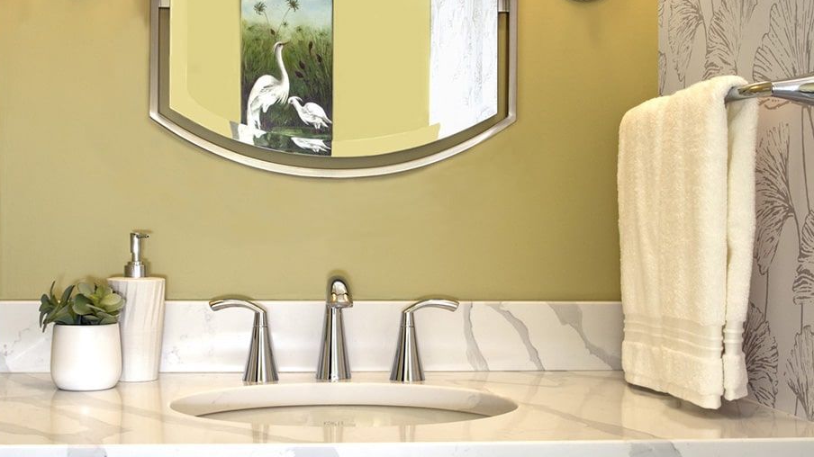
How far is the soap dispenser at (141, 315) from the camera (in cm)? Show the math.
Edges: (131, 231), (150, 382)
Real size: about 23.1 cm
Apparent size = sqrt((150 - 131)^2 + (382 - 231)^2) = 152 px
Focal length: about 890 px
Distance from the camera = focal length * real size / apparent size = 890 * 23.1 / 152 = 135.3 cm
